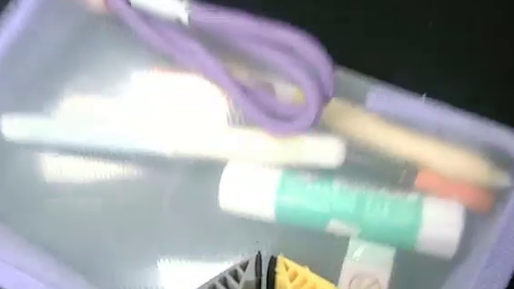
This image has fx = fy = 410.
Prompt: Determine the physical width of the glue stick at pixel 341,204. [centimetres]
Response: roughly 2.2 centimetres

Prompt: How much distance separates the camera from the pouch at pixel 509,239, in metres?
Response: Approximately 0.148 metres.

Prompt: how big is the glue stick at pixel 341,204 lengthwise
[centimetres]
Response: 9.9 centimetres.

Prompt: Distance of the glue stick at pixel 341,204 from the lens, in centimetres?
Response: The camera is 16.5 centimetres from the glue stick at pixel 341,204.

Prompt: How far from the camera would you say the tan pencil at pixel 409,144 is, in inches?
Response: Roughly 6.5 inches.

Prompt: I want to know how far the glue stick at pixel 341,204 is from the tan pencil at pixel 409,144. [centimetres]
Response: Approximately 3.7 centimetres.

